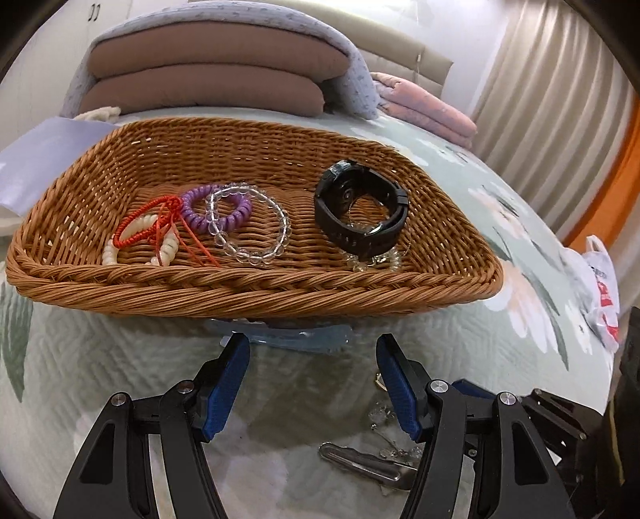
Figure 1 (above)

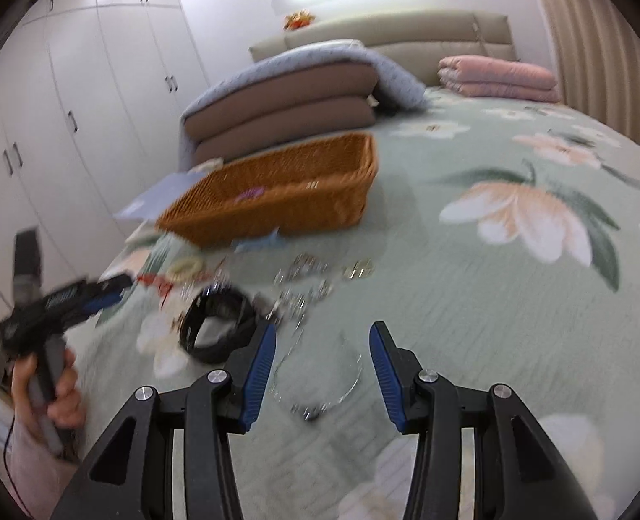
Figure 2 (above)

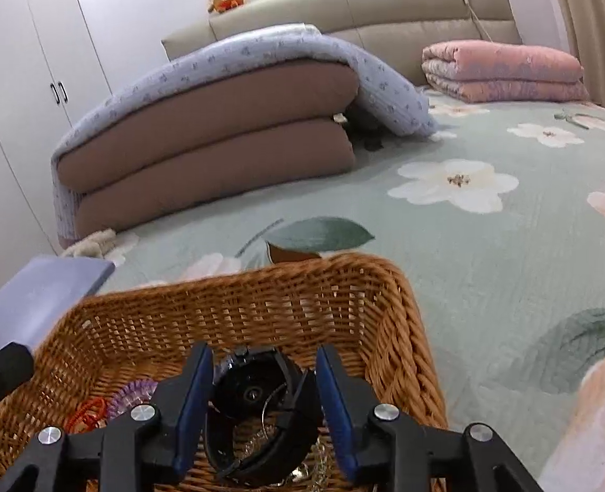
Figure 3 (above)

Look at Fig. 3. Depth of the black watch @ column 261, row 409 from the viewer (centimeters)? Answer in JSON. {"value_cm": 15.9}
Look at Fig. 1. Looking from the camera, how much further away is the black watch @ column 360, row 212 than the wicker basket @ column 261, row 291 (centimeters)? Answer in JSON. {"value_cm": 14.3}
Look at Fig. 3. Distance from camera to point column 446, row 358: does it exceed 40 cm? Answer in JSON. {"value": false}
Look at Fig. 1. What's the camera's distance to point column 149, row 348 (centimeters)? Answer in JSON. {"value_cm": 10.7}
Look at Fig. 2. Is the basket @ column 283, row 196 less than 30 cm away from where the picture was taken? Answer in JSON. {"value": true}
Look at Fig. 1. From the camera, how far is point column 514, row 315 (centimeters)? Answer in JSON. {"value_cm": 20.8}
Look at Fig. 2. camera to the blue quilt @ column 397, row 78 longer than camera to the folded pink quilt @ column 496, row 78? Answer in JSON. {"value": false}
